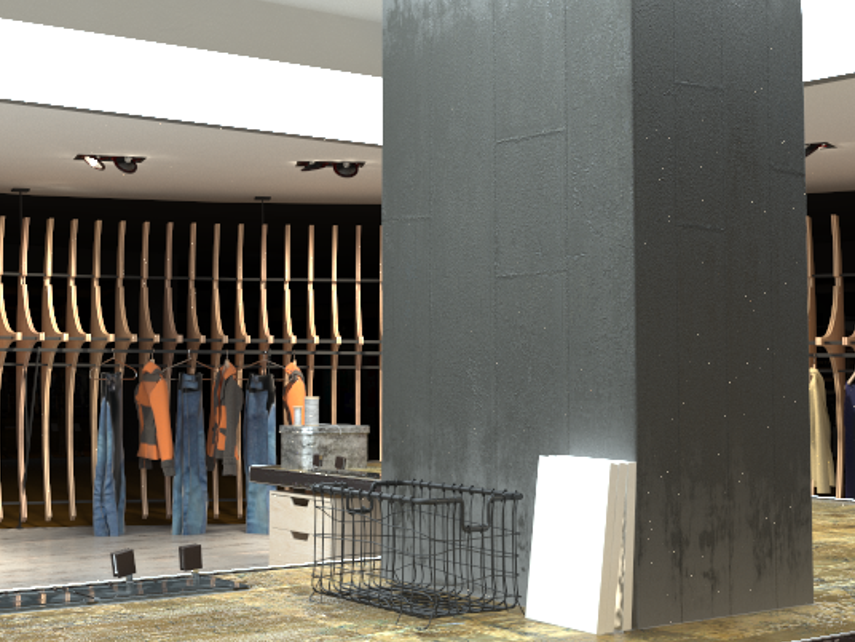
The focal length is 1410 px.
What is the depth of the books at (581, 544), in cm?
313.3
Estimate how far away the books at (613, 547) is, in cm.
317.2
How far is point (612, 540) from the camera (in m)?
3.11
